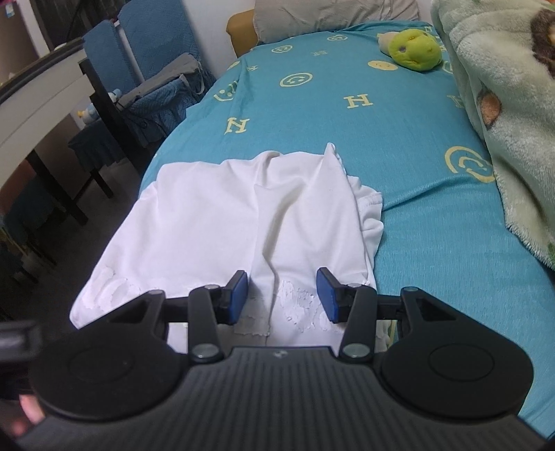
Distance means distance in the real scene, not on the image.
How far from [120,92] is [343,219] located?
1484mm

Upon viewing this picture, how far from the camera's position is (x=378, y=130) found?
1.022 ft

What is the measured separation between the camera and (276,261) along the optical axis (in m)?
0.162

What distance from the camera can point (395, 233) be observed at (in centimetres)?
20.5

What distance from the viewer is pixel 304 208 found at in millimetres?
205

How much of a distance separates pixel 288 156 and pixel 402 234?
0.454 feet

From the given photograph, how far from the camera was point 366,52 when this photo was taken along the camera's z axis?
0.571 m

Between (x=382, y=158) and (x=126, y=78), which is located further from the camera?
(x=126, y=78)

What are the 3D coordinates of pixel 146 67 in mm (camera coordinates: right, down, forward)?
(-734, -803, 1083)

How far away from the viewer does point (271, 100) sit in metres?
0.467

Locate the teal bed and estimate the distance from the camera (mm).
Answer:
[398, 138], 293 mm

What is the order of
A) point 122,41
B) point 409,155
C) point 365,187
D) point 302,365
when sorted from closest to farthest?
point 302,365 < point 365,187 < point 409,155 < point 122,41

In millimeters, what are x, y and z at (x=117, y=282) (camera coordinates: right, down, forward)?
(-128, 52, 167)

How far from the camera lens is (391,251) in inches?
7.68

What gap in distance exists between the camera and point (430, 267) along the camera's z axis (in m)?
0.176

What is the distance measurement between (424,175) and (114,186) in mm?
1617

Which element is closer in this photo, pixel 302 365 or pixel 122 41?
pixel 302 365

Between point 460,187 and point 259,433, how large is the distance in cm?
27.0

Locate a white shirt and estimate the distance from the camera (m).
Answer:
[242,215], 0.218 m
